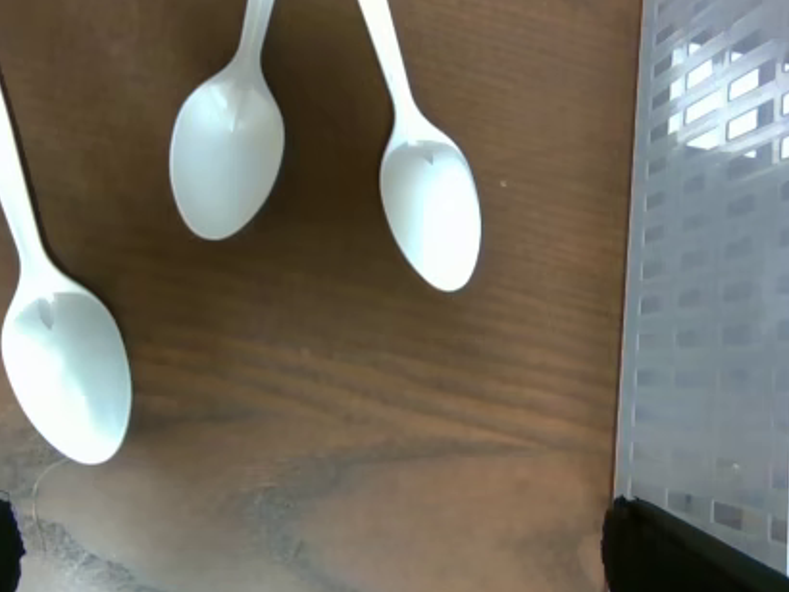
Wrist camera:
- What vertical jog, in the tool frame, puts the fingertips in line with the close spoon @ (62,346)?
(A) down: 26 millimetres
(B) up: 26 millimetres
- A
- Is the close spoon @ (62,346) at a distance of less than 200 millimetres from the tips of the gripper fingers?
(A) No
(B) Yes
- B
